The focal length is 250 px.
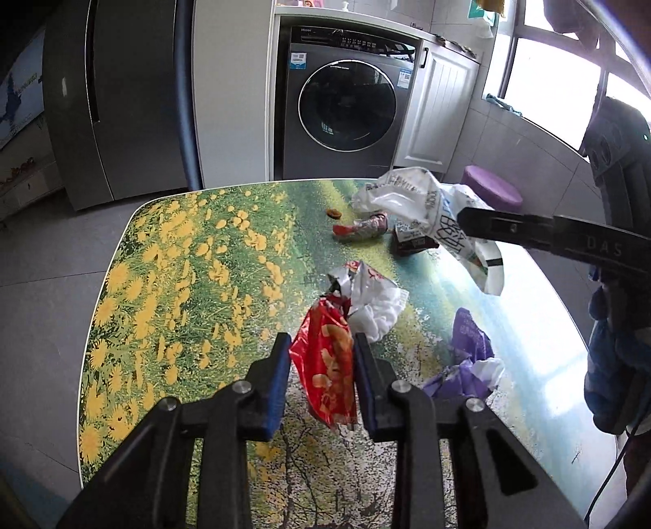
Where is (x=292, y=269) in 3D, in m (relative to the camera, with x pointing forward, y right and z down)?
(0.233, -0.027, -0.005)

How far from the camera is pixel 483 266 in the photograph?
143 millimetres

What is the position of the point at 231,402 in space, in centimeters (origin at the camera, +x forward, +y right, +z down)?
(6.8, -2.9, 4.0)

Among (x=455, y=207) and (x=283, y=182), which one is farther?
(x=283, y=182)

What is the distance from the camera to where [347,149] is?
3.742 ft

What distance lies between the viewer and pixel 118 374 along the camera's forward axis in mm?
141

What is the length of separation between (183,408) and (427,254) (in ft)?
0.889

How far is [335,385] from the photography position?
10.2cm

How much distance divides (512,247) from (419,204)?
0.935 ft

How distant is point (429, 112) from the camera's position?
1061 mm

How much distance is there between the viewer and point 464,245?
14.3 cm

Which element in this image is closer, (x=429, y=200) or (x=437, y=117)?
(x=429, y=200)

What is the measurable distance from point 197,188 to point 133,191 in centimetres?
40.9

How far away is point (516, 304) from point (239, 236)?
0.331 m

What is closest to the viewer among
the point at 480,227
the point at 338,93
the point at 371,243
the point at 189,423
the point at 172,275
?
the point at 189,423

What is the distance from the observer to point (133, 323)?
0.174 meters

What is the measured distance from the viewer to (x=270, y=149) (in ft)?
3.504

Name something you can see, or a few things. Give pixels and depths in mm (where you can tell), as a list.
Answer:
- dark fridge (117, 93)
- purple bag (467, 345): 169 mm
- red snack wrapper (329, 366): 105 mm
- white crumpled wrapper (370, 296)
- table (171, 293): 201 mm
- washing machine (346, 105): 962 mm
